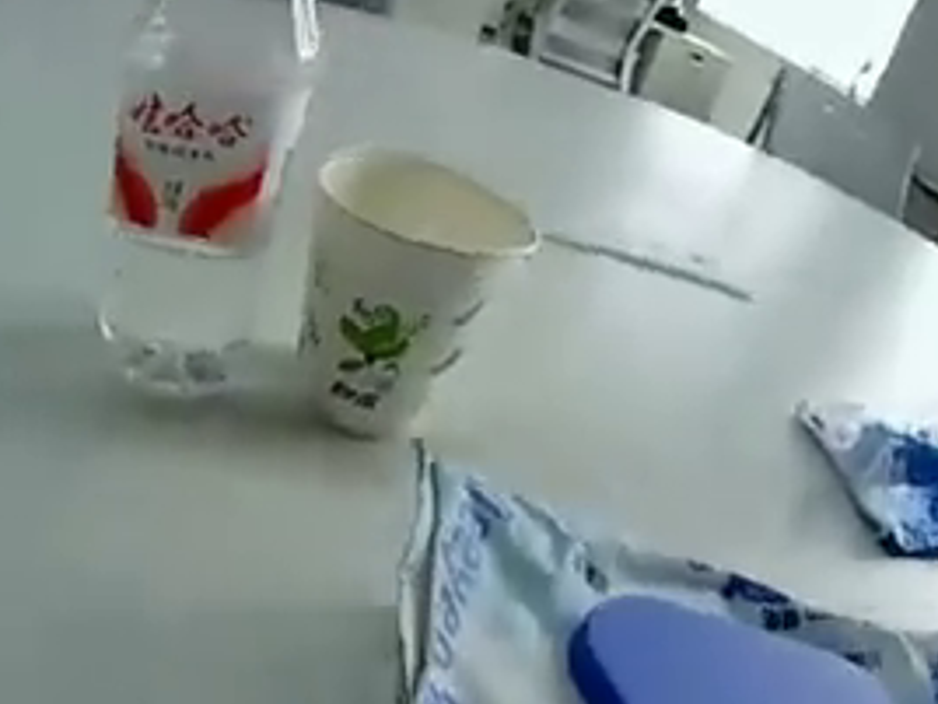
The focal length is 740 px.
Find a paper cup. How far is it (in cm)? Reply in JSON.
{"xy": [411, 211], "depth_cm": 25.4}
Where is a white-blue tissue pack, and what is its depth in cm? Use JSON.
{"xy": [502, 579], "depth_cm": 15.9}
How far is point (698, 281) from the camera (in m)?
0.48
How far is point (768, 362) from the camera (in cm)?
42.1
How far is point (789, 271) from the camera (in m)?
0.58
